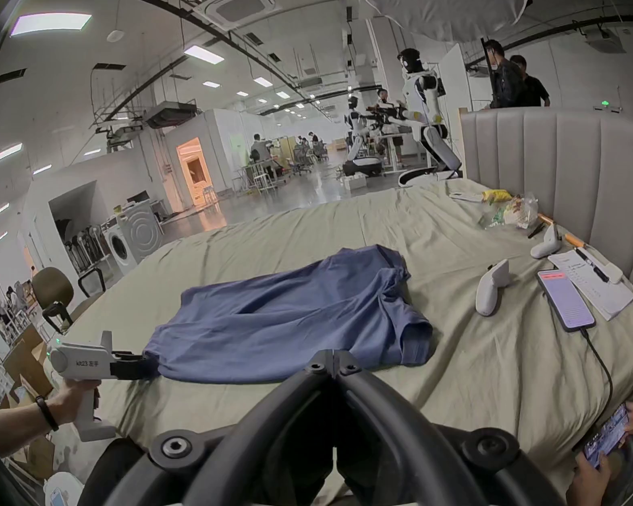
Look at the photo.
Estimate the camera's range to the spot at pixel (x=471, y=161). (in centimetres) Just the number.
87.7
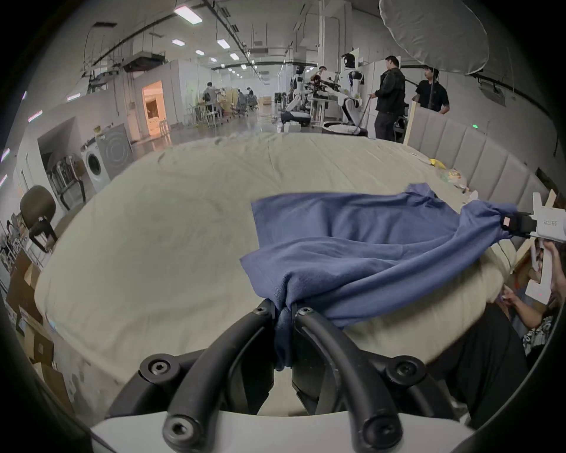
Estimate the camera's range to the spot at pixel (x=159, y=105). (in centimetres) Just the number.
419.3
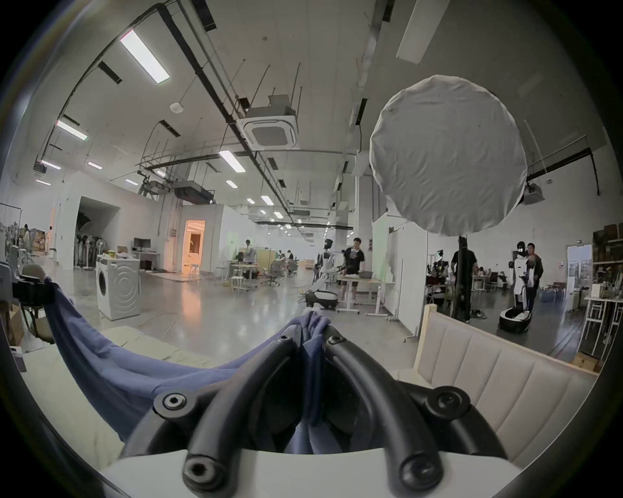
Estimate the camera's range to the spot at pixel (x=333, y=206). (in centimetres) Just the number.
807.6
